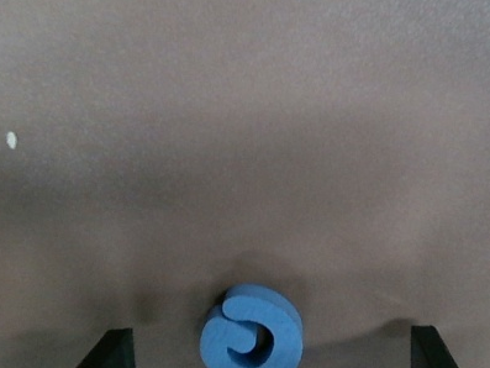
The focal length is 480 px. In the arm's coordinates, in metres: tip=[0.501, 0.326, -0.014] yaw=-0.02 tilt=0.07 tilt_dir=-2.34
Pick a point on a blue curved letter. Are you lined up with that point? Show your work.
Blue curved letter: at (252, 338)
Where the gripper would land: (272, 336)
Offset right in the picture ≈ -0.004 m
Offset up in the picture ≈ 0.009 m
Picture right, in the arm's axes = (cos(yaw), sin(yaw)) = (cos(-0.02), sin(-0.02)) = (1.000, -0.020)
Picture up, in the arm's axes = (-sin(yaw), cos(yaw)) = (0.020, 1.000)
Move = offset right × picture right + offset up × picture up = -0.004 × (1.000, -0.020) + 0.009 × (0.020, 1.000) = (-0.004, 0.009) m
Goal = tip + move = (0.501, 0.326) + (-0.004, 0.009) = (0.497, 0.335) m
Distance to move = √((-0.004)² + 0.009²) = 0.010 m
Lined up (within 0.02 m)? 0.010 < 0.02, so yes
